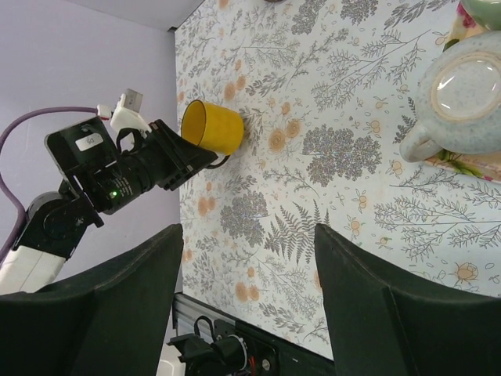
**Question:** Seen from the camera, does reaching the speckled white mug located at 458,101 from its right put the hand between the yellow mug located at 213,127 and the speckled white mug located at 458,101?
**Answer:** No.

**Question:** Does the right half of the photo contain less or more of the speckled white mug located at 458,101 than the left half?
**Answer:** More.

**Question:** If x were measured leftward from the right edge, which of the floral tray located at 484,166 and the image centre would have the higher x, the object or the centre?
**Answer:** The centre.

